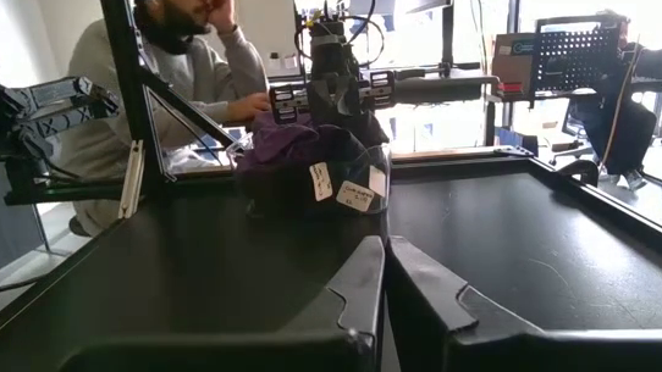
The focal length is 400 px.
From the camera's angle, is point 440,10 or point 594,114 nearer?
point 440,10

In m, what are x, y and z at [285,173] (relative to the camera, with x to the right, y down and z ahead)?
(-0.066, -0.018, 0.583)

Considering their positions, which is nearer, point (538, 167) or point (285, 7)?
point (538, 167)

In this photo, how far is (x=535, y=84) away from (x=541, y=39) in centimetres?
24.9

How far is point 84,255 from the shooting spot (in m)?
0.541

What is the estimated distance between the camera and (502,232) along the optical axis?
20.06 inches

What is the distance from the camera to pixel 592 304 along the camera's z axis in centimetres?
36.0

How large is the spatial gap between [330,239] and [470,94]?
0.756 meters

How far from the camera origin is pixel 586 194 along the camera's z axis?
579 millimetres

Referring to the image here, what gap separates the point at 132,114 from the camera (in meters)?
0.711

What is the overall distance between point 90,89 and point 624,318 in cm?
90.7

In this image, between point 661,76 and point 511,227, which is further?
point 661,76

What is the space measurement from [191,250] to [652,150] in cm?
360.8

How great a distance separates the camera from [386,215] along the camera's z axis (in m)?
0.590

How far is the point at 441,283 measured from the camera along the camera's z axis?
2.91 inches

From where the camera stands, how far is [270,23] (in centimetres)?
305.4

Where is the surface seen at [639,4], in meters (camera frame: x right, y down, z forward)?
(2.432, -1.437, 2.962)
